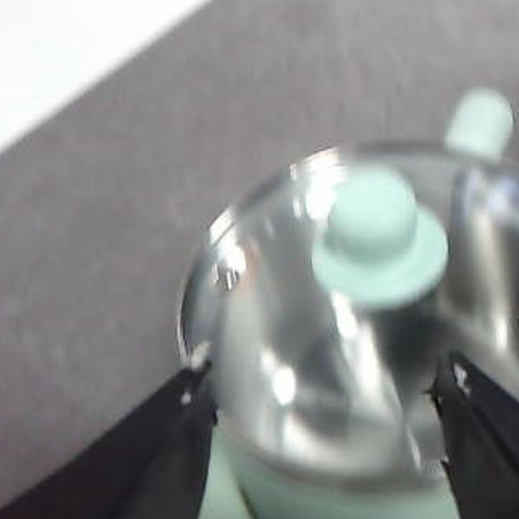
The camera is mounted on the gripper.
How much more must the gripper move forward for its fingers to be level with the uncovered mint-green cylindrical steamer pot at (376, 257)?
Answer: 4.8 inches
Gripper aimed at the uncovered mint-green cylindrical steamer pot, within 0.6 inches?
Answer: no
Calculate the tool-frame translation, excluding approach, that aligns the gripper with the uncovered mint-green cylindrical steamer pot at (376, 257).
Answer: 0.6 inches to the right, 1.3 inches down
